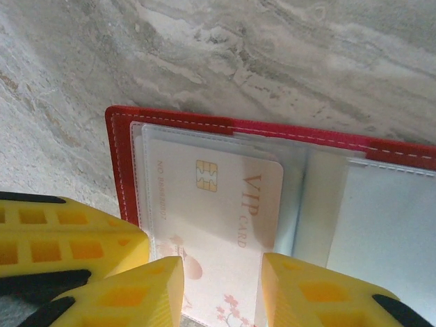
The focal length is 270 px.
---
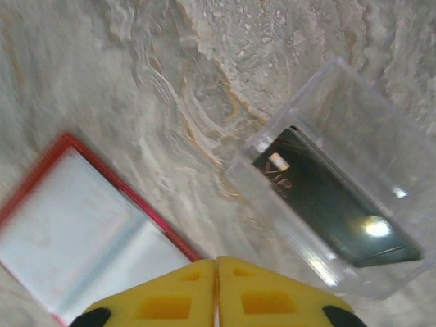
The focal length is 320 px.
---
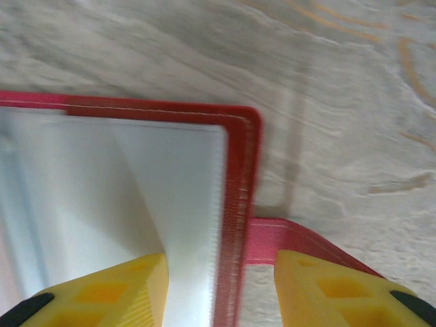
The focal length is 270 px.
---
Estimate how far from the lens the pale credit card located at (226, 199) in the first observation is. Approximately 10.2 cm.
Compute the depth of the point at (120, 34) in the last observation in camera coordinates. It's 7.5 cm away.
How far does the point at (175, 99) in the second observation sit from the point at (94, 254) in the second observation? They're about 11.9 cm apart.
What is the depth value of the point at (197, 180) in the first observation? 10.6 cm from the camera.
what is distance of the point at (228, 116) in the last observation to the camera Maybe 8.3 cm.
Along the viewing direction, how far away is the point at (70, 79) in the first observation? I'd estimate 13.3 cm.
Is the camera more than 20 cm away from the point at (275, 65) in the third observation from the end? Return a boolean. False
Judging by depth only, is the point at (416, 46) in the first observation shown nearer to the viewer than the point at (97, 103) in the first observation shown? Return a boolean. True
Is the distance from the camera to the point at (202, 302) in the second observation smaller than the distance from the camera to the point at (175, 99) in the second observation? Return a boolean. True
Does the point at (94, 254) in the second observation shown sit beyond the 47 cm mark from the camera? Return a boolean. False
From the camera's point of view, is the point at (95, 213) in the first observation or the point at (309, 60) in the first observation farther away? The point at (95, 213) in the first observation is more distant.
